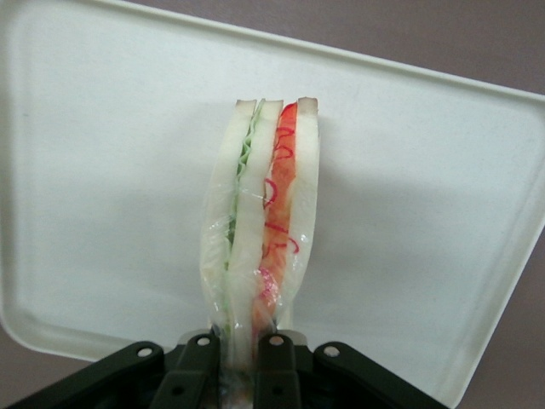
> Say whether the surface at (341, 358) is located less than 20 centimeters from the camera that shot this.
yes
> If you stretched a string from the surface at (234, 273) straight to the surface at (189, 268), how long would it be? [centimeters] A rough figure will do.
13 centimeters
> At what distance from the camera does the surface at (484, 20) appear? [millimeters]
201 millimeters
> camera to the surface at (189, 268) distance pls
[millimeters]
255 millimeters
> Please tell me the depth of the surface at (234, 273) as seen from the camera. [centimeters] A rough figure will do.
14 centimeters
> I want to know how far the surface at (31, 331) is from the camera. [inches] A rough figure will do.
11 inches
